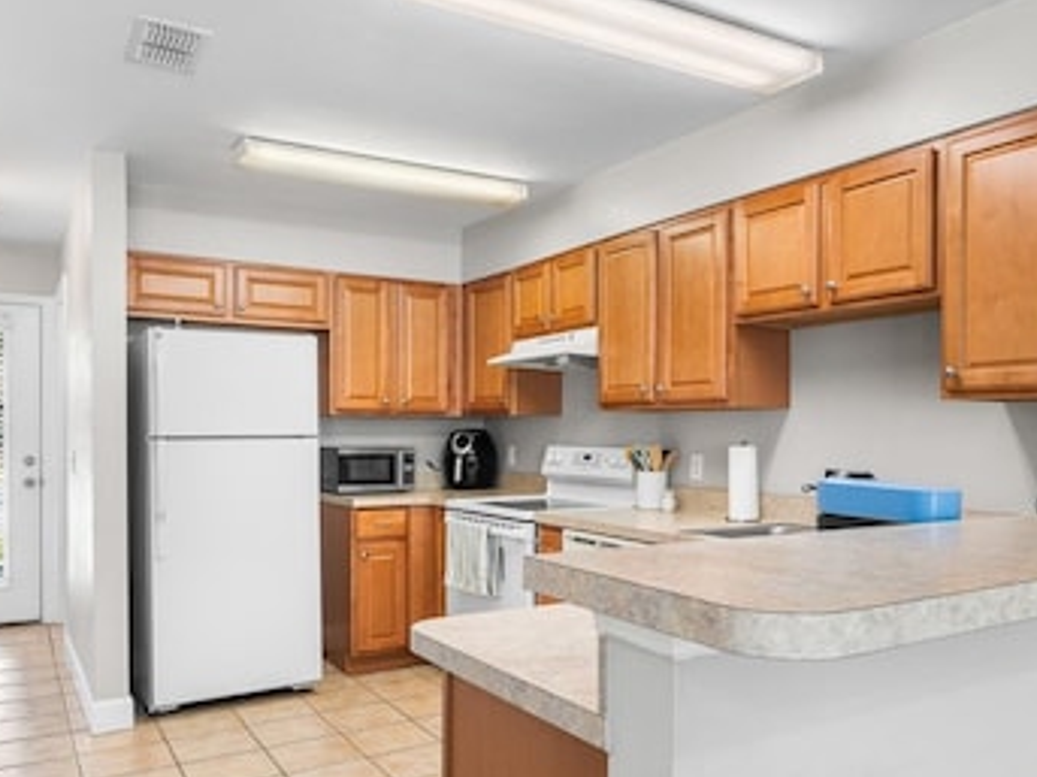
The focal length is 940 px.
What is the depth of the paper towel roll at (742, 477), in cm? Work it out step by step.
Edge pixels: (744, 441), (744, 524)
Physical size ≈ 31.8 cm
Apparent size = 524 - 441 = 83 px
Distance from the camera = focal length · physical size / apparent size = 940 · 31.8 / 83 = 360.1 cm
